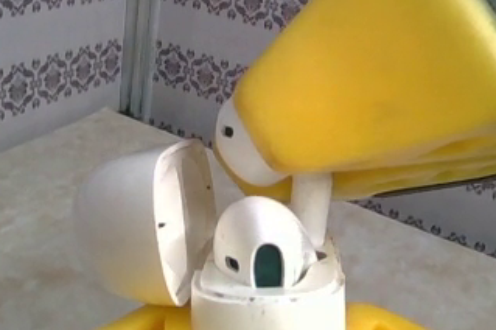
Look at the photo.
breadth of the white earbud near (x=263, y=249) = 1.3 centimetres
depth reading for the white earbud near (x=263, y=249) = 7.6 centimetres
